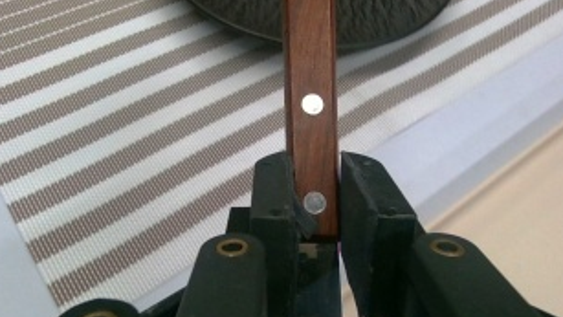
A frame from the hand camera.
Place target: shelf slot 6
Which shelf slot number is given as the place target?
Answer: Slot 6
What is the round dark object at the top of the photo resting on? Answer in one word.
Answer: Placemat
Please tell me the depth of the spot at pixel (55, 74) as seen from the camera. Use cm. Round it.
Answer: 22 cm.
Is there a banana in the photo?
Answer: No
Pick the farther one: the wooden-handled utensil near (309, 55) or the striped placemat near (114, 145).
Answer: The striped placemat.
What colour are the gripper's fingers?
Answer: Black
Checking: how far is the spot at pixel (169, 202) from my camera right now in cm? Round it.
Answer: 19 cm.
